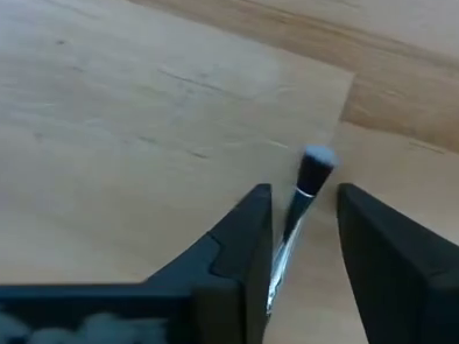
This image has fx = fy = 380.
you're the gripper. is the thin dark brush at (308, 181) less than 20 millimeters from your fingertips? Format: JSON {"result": true}
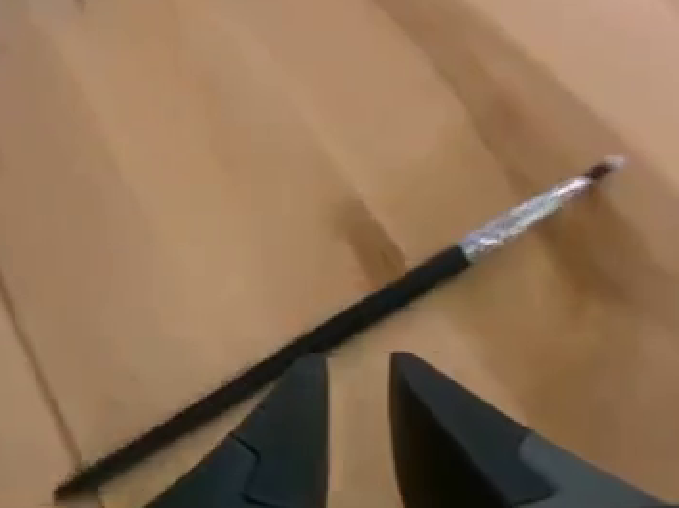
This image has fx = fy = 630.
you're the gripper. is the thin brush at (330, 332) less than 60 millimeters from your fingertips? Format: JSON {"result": true}
